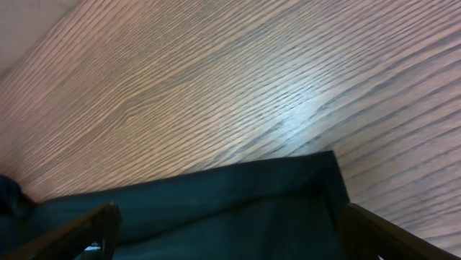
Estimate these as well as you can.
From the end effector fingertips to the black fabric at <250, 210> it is 12.8 centimetres.
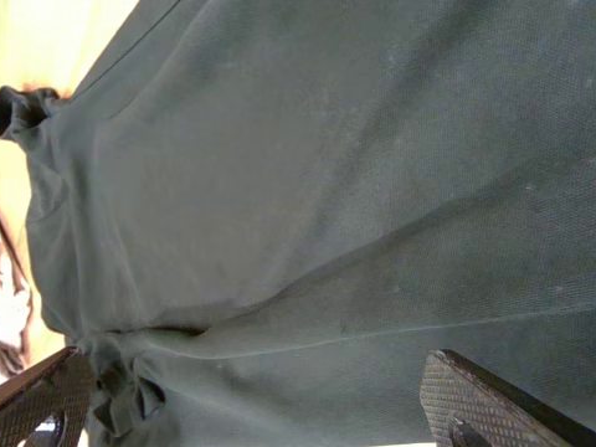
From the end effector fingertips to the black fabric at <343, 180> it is 11.5 centimetres.
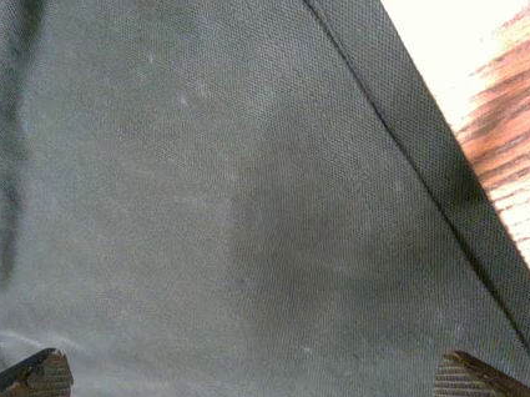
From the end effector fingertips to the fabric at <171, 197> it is 9.1 centimetres.
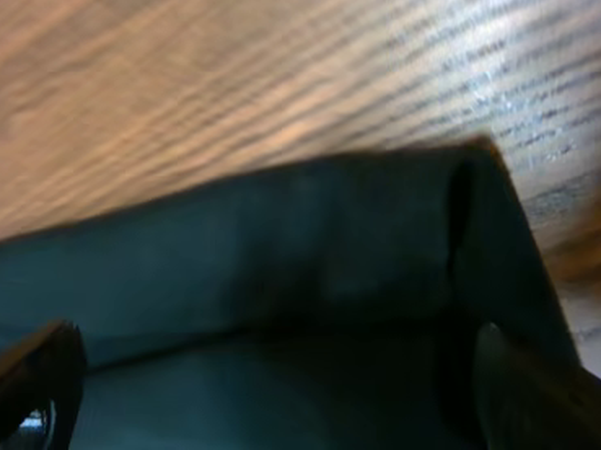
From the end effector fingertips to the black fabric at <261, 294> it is 4.6 centimetres.
